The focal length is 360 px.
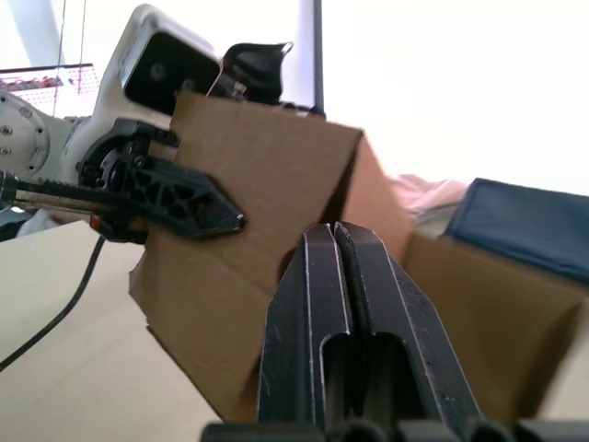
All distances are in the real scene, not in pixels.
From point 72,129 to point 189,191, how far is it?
104 millimetres

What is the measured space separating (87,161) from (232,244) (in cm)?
10.4

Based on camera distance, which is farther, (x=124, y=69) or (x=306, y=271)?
(x=124, y=69)

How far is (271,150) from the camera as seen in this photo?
0.127 metres

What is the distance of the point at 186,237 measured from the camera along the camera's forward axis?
14.5 centimetres

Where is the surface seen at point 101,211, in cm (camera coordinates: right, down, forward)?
(-9.3, -0.4, 17.0)

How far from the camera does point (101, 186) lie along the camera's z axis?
7.06 inches

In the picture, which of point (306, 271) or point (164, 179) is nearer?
point (306, 271)

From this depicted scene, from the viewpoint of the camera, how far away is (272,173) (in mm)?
123

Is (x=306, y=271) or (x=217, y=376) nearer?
(x=306, y=271)

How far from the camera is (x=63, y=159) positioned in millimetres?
190

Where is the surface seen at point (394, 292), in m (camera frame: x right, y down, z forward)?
(0.018, 0.013, 0.066)

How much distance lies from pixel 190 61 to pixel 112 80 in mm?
42

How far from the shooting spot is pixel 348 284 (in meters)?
0.070

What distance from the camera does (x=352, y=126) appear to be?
105 millimetres

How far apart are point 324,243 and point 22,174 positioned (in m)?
0.181

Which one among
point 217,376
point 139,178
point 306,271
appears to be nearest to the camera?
point 306,271

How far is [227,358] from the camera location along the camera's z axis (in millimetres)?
117

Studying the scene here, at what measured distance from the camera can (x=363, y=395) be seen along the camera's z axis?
0.063 m

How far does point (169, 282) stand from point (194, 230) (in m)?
0.028

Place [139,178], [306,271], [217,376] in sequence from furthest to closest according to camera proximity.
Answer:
1. [139,178]
2. [217,376]
3. [306,271]

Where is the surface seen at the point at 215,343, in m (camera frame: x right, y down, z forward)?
(-0.027, 0.042, 0.122)

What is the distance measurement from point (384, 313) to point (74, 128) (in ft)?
0.673
